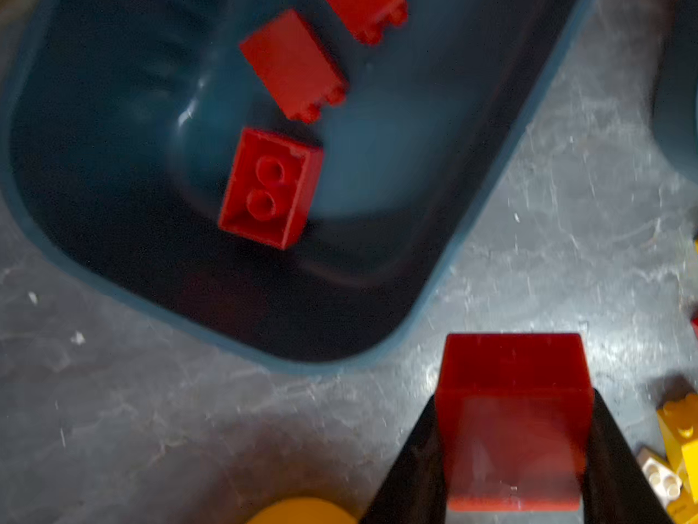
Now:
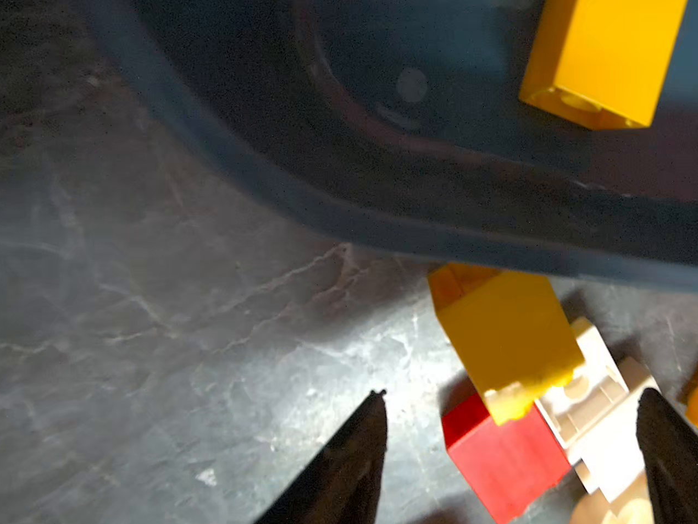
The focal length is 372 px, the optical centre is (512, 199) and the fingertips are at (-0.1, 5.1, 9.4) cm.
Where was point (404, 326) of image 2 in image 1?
[678, 267]
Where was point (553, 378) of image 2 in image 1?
out of view
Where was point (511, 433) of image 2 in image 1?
out of view
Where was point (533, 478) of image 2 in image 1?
out of view
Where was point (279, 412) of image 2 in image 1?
[617, 301]
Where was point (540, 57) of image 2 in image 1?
out of view
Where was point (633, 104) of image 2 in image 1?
out of view
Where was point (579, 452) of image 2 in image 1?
out of view
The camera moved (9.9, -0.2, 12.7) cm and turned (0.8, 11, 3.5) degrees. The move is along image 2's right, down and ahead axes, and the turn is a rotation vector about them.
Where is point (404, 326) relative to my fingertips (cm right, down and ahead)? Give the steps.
Same point in image 1: (678, 267)
Lens distortion: small
With the camera's turn undone = (678, 267) rotated by (-0.8, -11, -3.5) degrees = (602, 260)
Shift in x = 602 - 404 = 198 px
Pixels from centre = 602 - 512 = 90 px
Depth = (focal length * move right - pixels from centre * move ahead) / shift = (372 * 9.9 - 90 * 12.7) / 198 = (3682.8 - 1143) / 198 = 2539.8 / 198 = 12.8 cm
Right of the camera ≈ -3.7 cm
Down from the camera ≈ 4.1 cm
Offset = (right, down, depth) - fingertips = (-3.7, 4.1, 12.8) - (-0.1, 5.1, 9.4) = (-3.6, -1.0, 3.4) cm
Between the fingers? no
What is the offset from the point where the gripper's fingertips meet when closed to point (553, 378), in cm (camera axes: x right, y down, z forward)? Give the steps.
Same point in image 1: out of view, so can't triangulate
Estimated depth ≈ 10.9 cm
Right of the camera ≈ 1.2 cm
Down from the camera ≈ 4.9 cm
Offset = (right, down, depth) - fingertips = (1.2, 4.9, 10.9) - (-0.1, 5.1, 9.4) = (1.3, -0.2, 1.5) cm
Between the fingers? maybe
